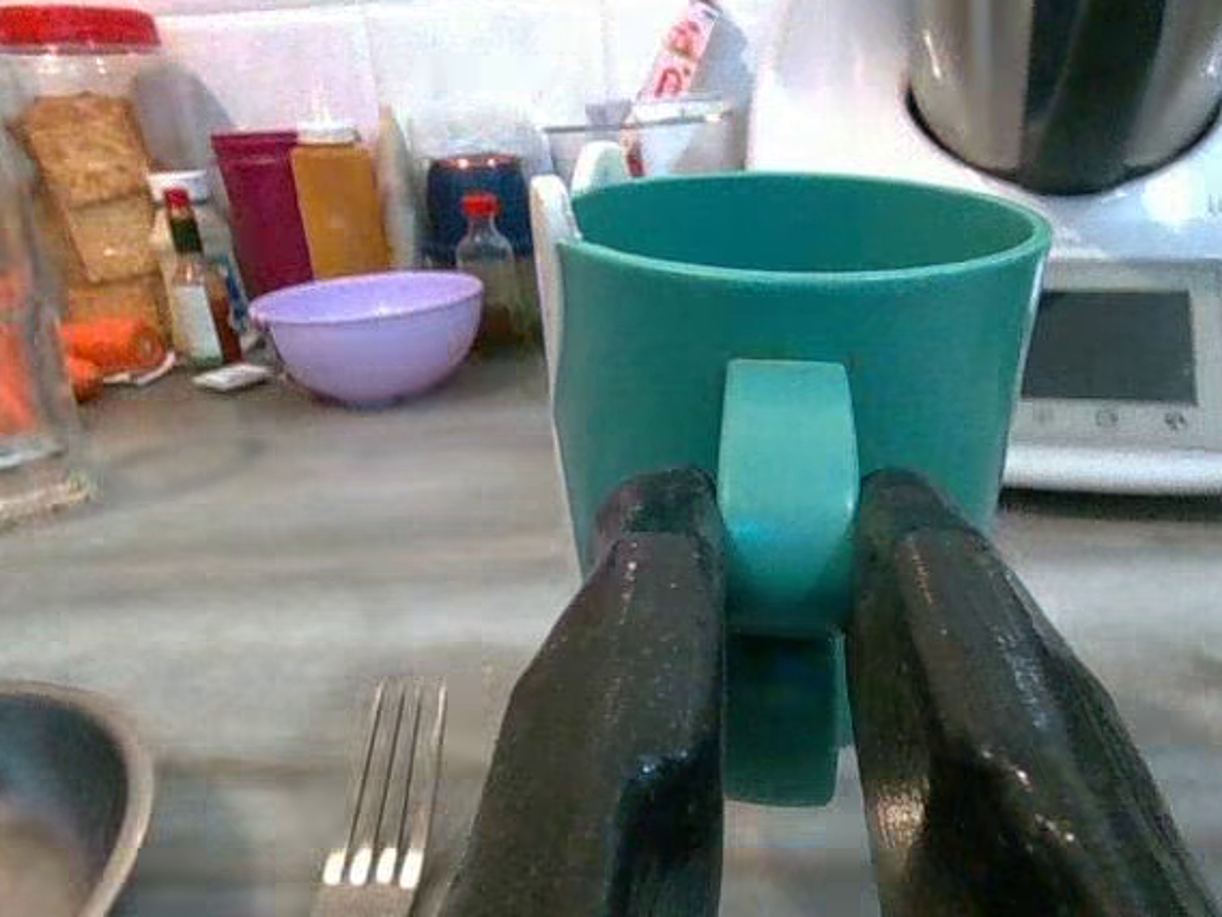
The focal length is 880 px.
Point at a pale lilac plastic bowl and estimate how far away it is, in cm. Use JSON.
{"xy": [366, 341], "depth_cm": 50.4}
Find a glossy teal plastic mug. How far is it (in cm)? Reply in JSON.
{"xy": [786, 334], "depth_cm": 10.8}
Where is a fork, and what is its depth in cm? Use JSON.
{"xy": [371, 877], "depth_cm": 20.5}
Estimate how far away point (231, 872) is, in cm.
20.9
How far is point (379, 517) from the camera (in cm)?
39.5
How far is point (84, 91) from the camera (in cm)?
62.3
